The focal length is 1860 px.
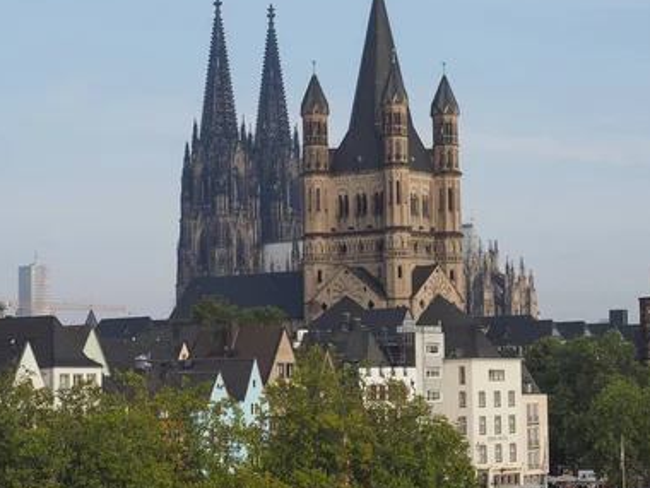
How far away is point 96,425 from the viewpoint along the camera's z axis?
8009 centimetres

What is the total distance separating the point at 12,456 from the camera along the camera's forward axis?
77062 millimetres

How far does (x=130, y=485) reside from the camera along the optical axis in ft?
261

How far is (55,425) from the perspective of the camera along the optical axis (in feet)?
261

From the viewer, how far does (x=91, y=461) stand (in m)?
79.0

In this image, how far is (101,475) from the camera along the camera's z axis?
7932 cm

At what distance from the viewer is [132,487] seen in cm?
7956

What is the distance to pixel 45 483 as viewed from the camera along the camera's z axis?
252ft
